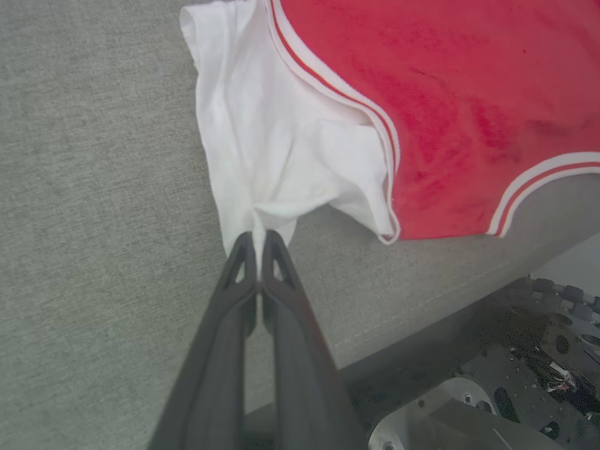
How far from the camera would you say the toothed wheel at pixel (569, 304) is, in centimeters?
approximately 37.7 cm
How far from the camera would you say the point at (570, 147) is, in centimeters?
approximately 21.8 cm
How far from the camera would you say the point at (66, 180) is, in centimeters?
approximately 13.0 cm
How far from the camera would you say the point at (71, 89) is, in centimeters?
approximately 13.5 cm
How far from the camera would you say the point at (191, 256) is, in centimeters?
approximately 14.5 cm
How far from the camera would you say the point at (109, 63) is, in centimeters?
approximately 14.1 cm
